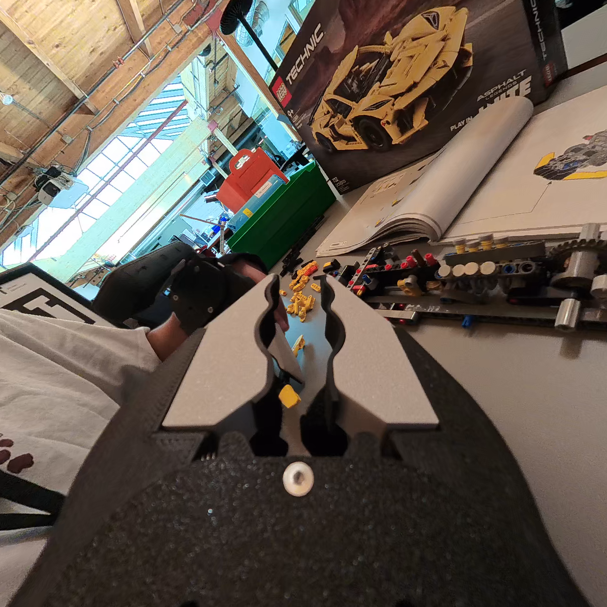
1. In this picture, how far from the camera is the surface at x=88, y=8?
3.01 m
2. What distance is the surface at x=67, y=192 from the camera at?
3.81 m
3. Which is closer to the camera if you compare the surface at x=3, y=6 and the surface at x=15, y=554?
the surface at x=15, y=554
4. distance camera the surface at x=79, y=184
3.89 m
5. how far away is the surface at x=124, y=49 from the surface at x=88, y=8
0.89 m
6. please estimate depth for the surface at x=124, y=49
3.82 m
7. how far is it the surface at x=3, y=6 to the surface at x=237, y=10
2.27 m
